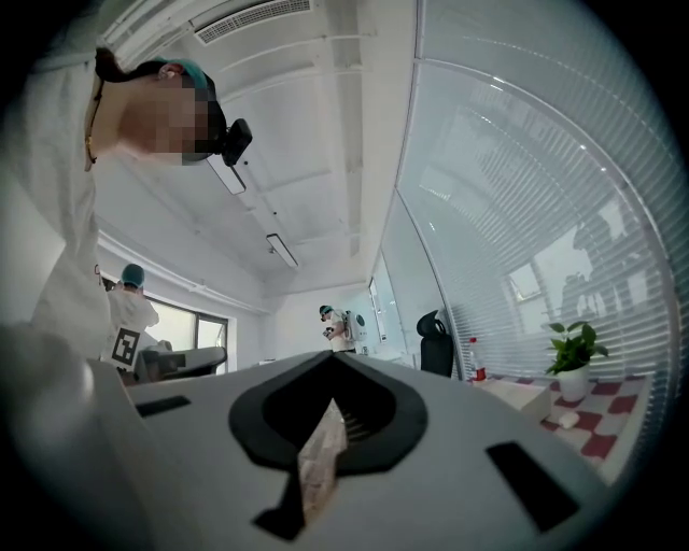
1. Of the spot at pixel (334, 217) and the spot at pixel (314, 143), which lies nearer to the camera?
the spot at pixel (314, 143)
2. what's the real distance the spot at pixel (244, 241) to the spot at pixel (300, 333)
2.61m
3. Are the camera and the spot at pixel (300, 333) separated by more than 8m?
no
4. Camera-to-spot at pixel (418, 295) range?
1.45m
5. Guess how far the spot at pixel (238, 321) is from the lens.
3.40m
